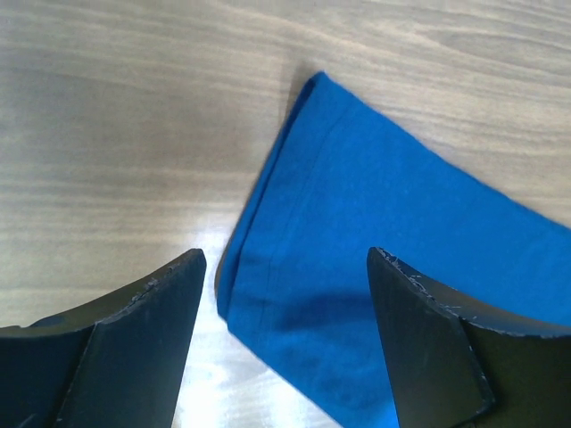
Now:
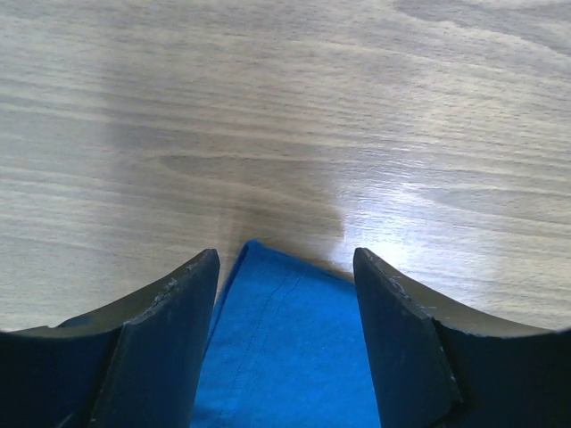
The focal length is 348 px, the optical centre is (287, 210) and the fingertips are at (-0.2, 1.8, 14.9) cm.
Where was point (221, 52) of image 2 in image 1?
out of view
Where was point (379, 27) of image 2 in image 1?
out of view
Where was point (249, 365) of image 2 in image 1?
[301, 208]
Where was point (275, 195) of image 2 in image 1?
[309, 32]
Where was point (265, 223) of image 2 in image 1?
[301, 59]
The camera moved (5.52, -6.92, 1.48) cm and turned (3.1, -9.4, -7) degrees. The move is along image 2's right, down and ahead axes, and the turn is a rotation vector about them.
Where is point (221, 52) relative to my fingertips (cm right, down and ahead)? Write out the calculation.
Match in image 1: out of view, so can't triangulate
Depth by eye ≈ 13.9 cm
Right of the camera = (x - centre x) · depth / focal length = (221 - 287) · 13.9 / 348 = -2.6 cm
Down from the camera = (y - centre y) · depth / focal length = (52 - 210) · 13.9 / 348 = -6.3 cm
From the fingertips = (right, down, depth) - fingertips = (-2.6, -6.3, 13.9) - (-0.2, 1.8, 14.9) = (-2.4, -8.1, -1.0) cm
Between the fingers? no
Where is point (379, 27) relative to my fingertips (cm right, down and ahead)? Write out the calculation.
Match in image 1: out of view, so can't triangulate
Depth by eye ≈ 14.1 cm
Right of the camera = (x - centre x) · depth / focal length = (379 - 287) · 14.1 / 348 = 3.7 cm
Down from the camera = (y - centre y) · depth / focal length = (27 - 210) · 14.1 / 348 = -7.4 cm
From the fingertips = (right, down, depth) - fingertips = (3.7, -7.4, 14.1) - (-0.2, 1.8, 14.9) = (3.9, -9.2, -0.8) cm
Between the fingers? no
